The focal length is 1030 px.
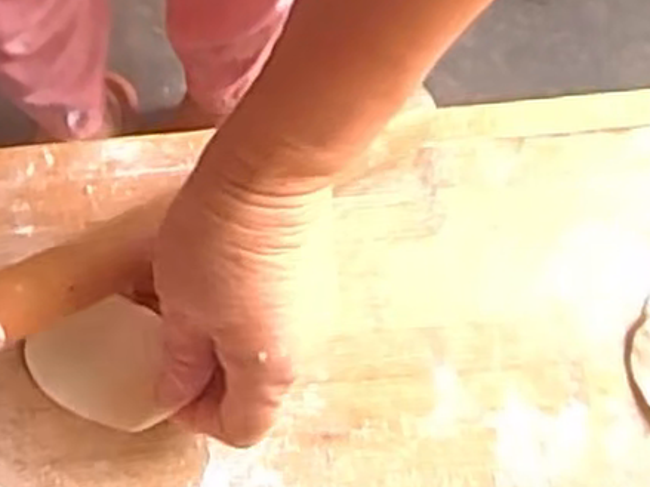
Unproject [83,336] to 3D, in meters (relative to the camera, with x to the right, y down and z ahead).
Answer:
(-0.096, 0.037, 0.402)

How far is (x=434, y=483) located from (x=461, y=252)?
3.82 inches

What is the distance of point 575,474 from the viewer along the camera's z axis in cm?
42.1

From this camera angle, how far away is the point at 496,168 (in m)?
0.46

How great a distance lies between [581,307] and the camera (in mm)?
443

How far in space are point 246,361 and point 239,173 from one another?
0.07 metres

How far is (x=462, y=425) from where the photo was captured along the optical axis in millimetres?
420

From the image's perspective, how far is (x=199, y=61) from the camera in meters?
0.84

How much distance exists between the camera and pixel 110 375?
39.9cm

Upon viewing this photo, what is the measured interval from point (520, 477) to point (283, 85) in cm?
19.7

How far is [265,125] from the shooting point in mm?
312

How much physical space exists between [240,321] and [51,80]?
1.686ft

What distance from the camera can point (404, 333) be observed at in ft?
1.41

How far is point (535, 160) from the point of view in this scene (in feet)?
1.51

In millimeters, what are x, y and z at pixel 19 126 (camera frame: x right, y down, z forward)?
(-301, -116, 1005)

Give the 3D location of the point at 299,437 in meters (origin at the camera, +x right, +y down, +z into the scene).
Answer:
(-0.010, 0.078, 0.410)
